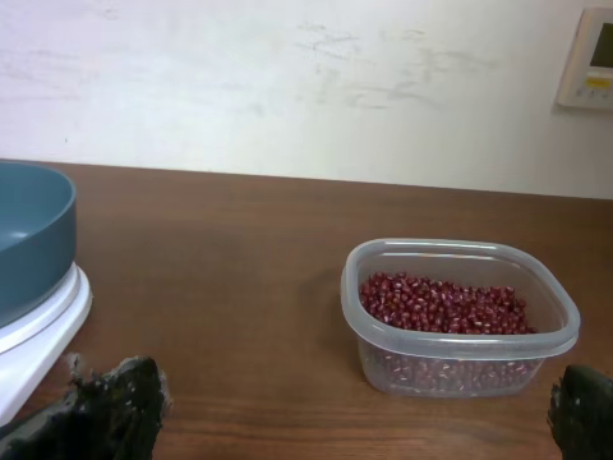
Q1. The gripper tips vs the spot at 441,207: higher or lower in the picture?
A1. Lower

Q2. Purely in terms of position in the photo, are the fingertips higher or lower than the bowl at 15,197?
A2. Lower

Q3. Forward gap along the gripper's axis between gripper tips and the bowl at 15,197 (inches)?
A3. 9.4 in

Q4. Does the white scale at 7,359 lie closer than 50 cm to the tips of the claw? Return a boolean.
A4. True

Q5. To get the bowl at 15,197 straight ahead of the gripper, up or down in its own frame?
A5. Down

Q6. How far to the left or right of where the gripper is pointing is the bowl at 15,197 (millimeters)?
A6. 284 mm to the left

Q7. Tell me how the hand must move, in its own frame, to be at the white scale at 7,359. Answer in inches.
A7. 9.0 in to the left, 4.5 in down, 5.2 in forward

